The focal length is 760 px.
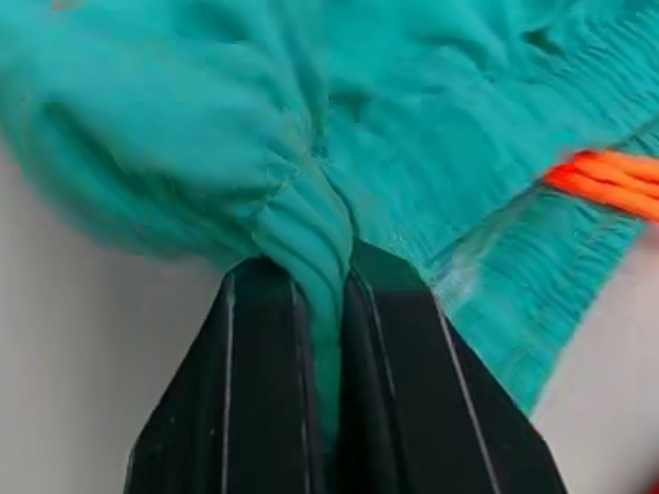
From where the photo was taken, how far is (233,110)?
3.79 inches

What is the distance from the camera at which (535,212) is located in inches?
5.75

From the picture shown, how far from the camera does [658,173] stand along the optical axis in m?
0.154

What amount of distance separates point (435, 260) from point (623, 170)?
46mm

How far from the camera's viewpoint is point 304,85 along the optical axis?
5.09 inches

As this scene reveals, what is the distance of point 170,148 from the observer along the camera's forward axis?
3.66 inches

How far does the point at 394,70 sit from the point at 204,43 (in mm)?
46

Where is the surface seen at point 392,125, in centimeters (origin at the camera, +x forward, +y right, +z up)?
(14.0, 1.2, 2.3)

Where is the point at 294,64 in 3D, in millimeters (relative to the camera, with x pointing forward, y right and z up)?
(128, -6, 32)

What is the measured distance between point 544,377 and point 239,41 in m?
0.083

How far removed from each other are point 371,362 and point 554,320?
3.34 inches

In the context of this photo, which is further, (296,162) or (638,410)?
(638,410)

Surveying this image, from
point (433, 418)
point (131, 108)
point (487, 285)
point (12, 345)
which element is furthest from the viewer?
point (12, 345)

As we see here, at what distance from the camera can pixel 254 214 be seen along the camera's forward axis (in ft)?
0.284

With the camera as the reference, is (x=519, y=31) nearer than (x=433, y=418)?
No

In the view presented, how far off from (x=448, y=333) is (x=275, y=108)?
1.63 inches

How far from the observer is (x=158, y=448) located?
64 millimetres

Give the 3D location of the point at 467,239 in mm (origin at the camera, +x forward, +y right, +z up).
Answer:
(139, 25, 2)

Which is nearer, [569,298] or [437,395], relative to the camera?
[437,395]

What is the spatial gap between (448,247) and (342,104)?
0.035 metres

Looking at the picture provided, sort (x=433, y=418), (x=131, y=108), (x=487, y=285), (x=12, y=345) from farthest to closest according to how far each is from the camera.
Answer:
1. (x=12, y=345)
2. (x=487, y=285)
3. (x=131, y=108)
4. (x=433, y=418)

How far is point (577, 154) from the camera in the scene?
148 mm

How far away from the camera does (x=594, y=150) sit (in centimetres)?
14.9
